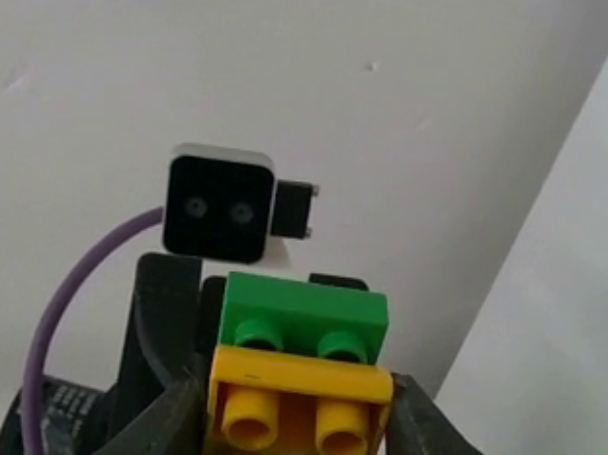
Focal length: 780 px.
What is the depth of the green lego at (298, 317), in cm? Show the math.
True size: about 2.9 cm
Edge pixels: (224, 307), (385, 330)
Size in pixels = sqrt((385 - 224)^2 + (330 - 307)^2) = 163 px
Depth = focal length * true size / size in pixels = 780 * 2.9 / 163 = 13.9 cm
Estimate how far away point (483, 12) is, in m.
0.671
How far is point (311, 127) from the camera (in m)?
0.685
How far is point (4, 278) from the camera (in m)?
0.692
